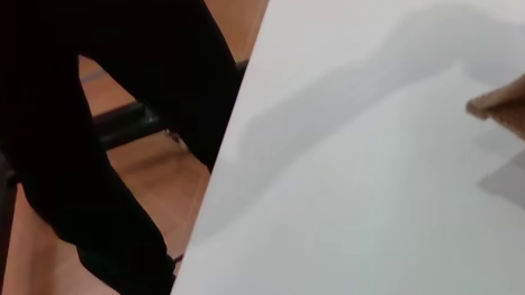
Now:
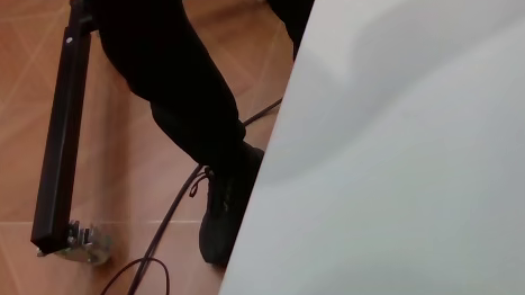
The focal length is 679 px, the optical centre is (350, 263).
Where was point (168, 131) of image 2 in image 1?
[96, 267]
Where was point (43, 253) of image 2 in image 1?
out of view
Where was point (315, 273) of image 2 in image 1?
out of view
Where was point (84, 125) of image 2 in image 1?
[8, 272]
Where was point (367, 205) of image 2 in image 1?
[290, 261]
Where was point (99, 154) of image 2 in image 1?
out of view
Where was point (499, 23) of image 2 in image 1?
[392, 112]
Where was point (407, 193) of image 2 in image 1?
[325, 248]
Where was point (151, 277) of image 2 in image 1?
out of view
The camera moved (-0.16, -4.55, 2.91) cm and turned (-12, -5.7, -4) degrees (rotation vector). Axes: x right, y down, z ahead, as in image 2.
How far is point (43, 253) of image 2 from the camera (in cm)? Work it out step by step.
Same point in image 1: out of view, so can't triangulate
Depth by eye ≈ 127.2 cm
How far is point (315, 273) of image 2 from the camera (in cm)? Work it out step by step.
Same point in image 1: out of view, so can't triangulate
Depth by eye ≈ 28.5 cm
